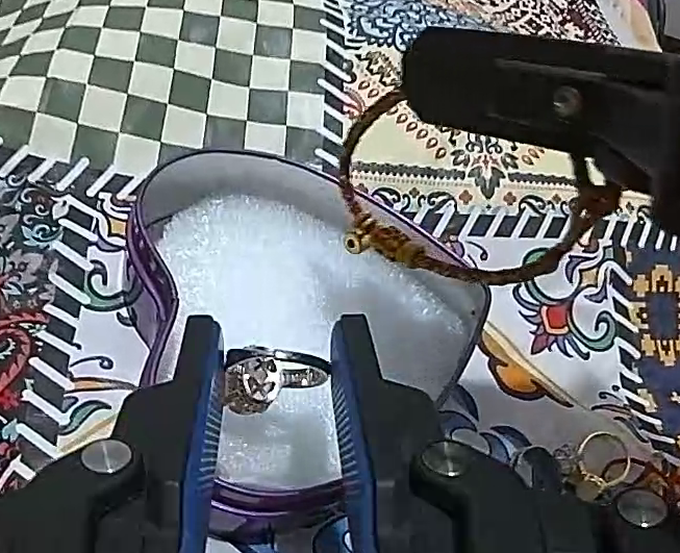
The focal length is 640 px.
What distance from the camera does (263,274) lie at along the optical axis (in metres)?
0.18

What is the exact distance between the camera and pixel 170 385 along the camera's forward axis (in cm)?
9.9

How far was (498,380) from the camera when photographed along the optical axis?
0.672 ft

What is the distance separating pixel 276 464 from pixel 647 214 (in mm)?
194

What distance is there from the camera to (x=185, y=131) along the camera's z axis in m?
0.22

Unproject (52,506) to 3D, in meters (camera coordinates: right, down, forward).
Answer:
(-0.034, 0.030, 0.070)

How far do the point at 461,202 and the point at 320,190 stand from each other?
0.07 m

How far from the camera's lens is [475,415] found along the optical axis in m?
0.19

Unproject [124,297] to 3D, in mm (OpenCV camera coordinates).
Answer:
(-62, 7, 180)

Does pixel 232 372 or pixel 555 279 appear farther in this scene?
pixel 555 279

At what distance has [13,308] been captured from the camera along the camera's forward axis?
0.17 metres

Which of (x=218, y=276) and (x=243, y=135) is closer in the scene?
(x=218, y=276)

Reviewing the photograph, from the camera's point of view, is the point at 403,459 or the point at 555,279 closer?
the point at 403,459

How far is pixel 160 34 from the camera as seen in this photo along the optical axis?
222 millimetres

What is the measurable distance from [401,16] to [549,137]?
206 millimetres

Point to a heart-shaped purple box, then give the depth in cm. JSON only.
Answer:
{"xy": [145, 247], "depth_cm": 15.2}

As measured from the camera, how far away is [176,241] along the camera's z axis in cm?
17.5

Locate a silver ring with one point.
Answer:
[267,377]

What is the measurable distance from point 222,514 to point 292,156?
0.13 metres
